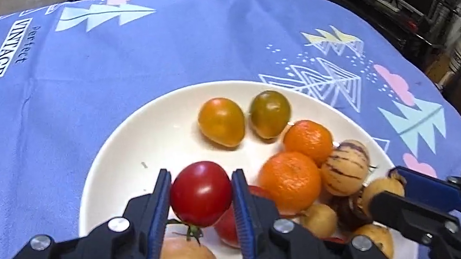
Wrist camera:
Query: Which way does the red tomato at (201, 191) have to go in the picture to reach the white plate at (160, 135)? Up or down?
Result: Up.
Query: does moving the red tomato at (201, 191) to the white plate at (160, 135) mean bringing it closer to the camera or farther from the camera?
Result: Farther.
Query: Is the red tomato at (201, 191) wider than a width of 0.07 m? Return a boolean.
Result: False
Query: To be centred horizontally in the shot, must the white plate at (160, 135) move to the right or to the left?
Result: Right.
